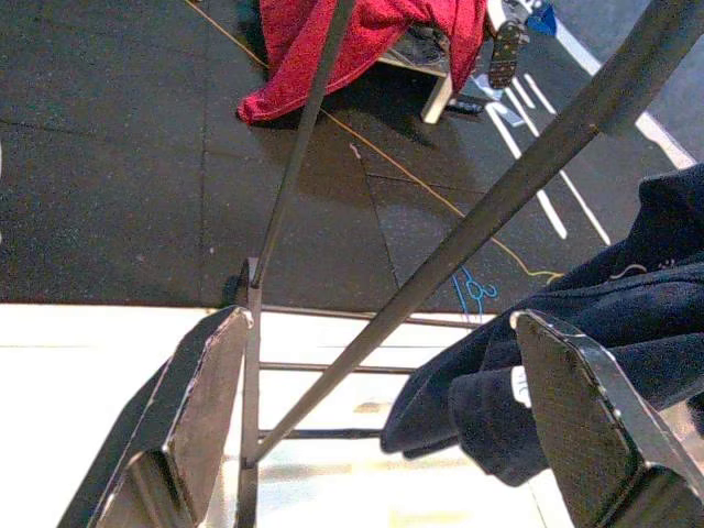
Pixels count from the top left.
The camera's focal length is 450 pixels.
1. What's the depth to the surface at column 475, row 234?
About 26.5 centimeters
2. The surface at column 152, row 234 or the surface at column 251, row 440: which one is farther away from the camera?
The surface at column 152, row 234
3. Tell me the distance from the viewpoint to the surface at column 515, row 510.
About 85.2 centimeters
4. Where along the depth axis is the surface at column 439, row 88, counting from the camera?
About 145.0 centimeters
5. Compute the depth of the surface at column 657, row 45 in camera coordinates.
About 16.2 centimeters
6. Estimate the distance from the camera to the surface at column 146, row 190.
About 97.8 centimeters
7. How far apart, point to point, are the surface at column 251, row 440 and the surface at column 439, row 88?
About 122.2 centimeters
